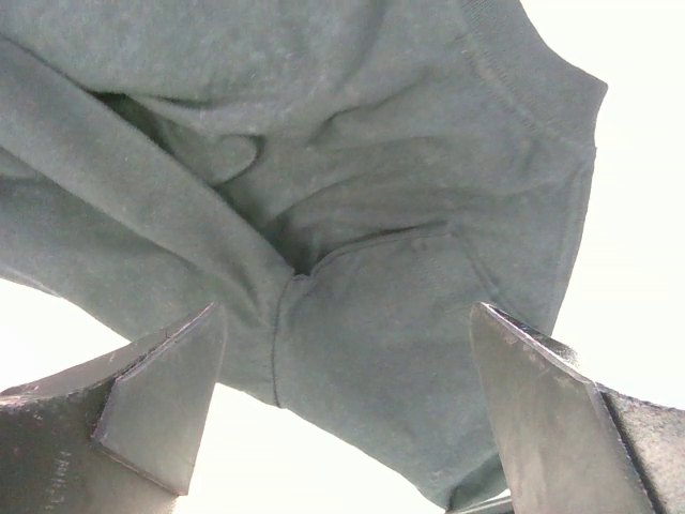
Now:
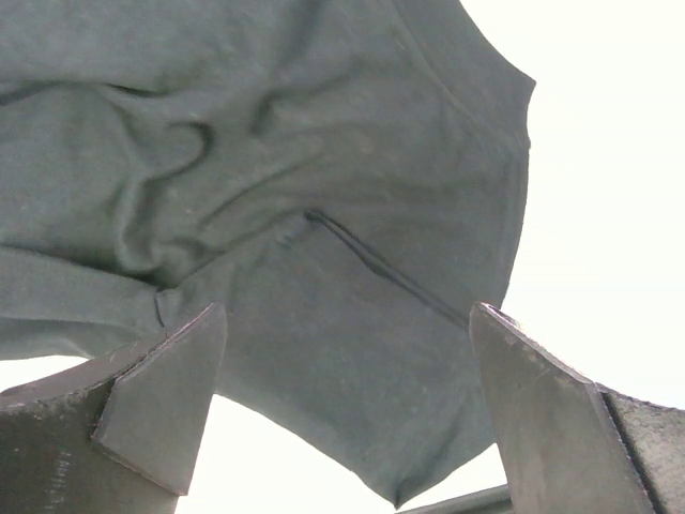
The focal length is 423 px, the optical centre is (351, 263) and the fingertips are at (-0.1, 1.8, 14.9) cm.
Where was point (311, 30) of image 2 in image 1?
[377, 39]
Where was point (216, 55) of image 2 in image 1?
[267, 59]
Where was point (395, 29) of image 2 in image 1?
[460, 37]
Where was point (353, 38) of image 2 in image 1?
[419, 46]
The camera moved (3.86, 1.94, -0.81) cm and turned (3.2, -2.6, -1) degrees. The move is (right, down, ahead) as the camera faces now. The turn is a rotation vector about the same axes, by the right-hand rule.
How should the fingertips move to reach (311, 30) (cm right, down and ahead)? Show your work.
Same point in image 1: (377, 39)
Lens distortion: small
With the camera's turn undone = (377, 39) rotated by (-3.2, 2.6, 1) degrees = (399, 68)
Shift in x = 399 − 311 = 88 px
Pixels from centre = 399 − 351 = 48 px
Depth = (focal length × move right − pixels from centre × move ahead) / shift = (423 × 3.86 − 48 × (-0.81)) / 88 = (1632.78 − (-38.88)) / 88 = 1671.66 / 88 = 19.0 cm
Right of the camera = (x − centre x) × depth / focal length = (311 − 351) × 19.0 / 423 = -1.8 cm
Down from the camera = (y − centre y) × depth / focal length = (30 − 263) × 19.0 / 423 = -10.5 cm
Offset = (right, down, depth) − fingertips = (-1.8, -10.5, 19.0) − (-0.1, 1.8, 14.9) = (-1.7, -12.3, 4.1) cm
Would closing now pinch that exact spot? no
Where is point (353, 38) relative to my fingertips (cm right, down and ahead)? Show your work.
Same point in image 1: (419, 46)
Lens distortion: small
With the camera's turn undone = (419, 46) rotated by (-3.2, 2.6, 1) degrees = (440, 75)
Shift in x = 440 − 353 = 87 px
Pixels from centre = 440 − 351 = 89 px
Depth = (focal length × move right − pixels from centre × move ahead) / shift = (423 × 3.86 − 89 × (-0.81)) / 87 = (1632.78 − (-72.09)) / 87 = 1704.87 / 87 = 19.6 cm
Right of the camera = (x − centre x) × depth / focal length = (353 − 351) × 19.6 / 423 = 0.1 cm
Down from the camera = (y − centre y) × depth / focal length = (38 − 263) × 19.6 / 423 = -10.4 cm
Offset = (right, down, depth) − fingertips = (0.1, -10.4, 19.6) − (-0.1, 1.8, 14.9) = (0.2, -12.2, 4.7) cm
Would closing now pinch that exact spot? no
